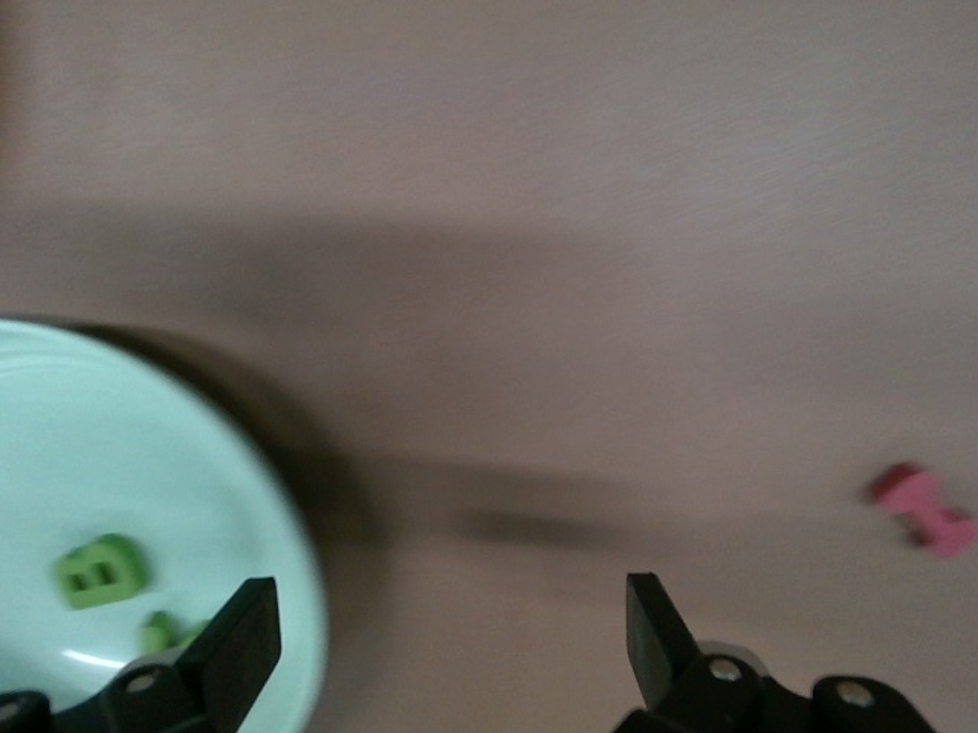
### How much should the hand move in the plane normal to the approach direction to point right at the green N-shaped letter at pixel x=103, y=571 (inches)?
Left: 5.2 inches, then down: 0.8 inches.

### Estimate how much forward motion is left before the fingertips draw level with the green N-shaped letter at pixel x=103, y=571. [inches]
2.0 inches.

